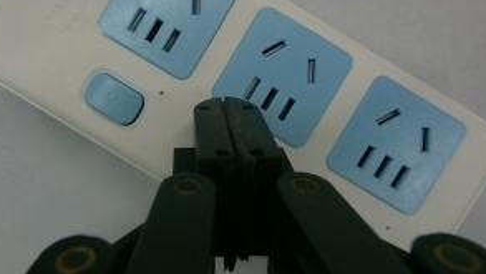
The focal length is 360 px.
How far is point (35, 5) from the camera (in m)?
0.116
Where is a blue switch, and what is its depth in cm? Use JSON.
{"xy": [111, 97], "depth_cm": 11.7}
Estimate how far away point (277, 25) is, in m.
0.119
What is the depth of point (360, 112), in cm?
11.9
